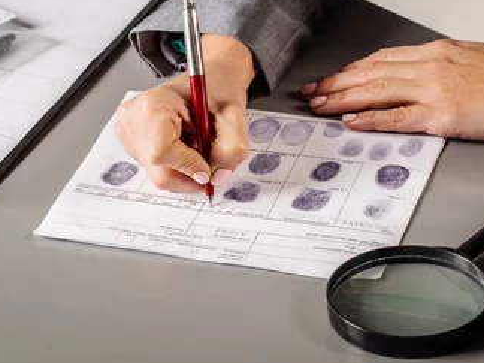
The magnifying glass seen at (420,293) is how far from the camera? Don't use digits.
One hundred ten centimetres
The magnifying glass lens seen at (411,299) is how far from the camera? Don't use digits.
One hundred ten centimetres
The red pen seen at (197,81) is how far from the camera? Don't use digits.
One hundred twenty-one centimetres
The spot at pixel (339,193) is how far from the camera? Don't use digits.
One hundred twenty-two centimetres
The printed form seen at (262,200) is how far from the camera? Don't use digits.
One hundred twenty-two centimetres
